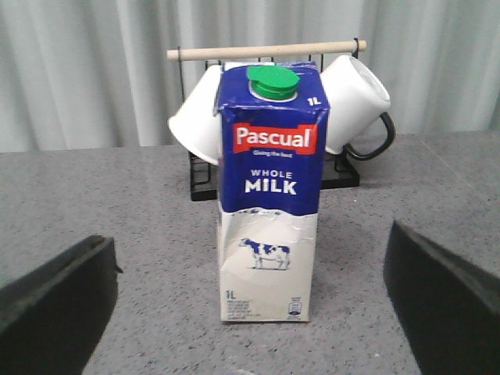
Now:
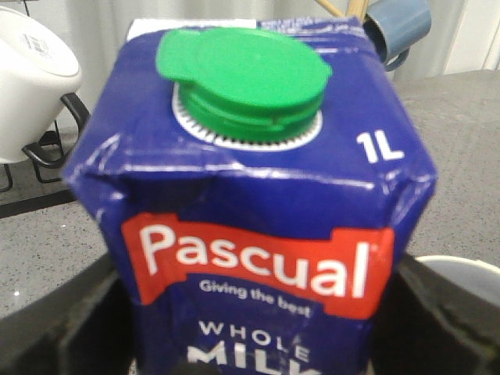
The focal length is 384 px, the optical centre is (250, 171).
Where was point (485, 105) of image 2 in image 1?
out of view
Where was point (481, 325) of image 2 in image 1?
on the gripper
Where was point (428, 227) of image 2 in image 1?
out of view
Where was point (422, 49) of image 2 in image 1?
out of view
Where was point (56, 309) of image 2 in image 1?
on the gripper
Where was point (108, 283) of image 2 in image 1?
on the gripper
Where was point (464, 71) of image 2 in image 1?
out of view
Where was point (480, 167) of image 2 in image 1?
out of view
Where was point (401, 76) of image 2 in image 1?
out of view
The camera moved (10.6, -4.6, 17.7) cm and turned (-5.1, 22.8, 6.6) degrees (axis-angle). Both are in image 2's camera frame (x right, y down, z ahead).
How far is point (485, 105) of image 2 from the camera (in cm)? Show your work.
In image 1: out of view, so can't triangulate
Depth ≈ 69.6 cm
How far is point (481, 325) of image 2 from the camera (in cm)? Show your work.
In image 1: it moves with the camera, so can't triangulate
Depth ≈ 6.3 cm
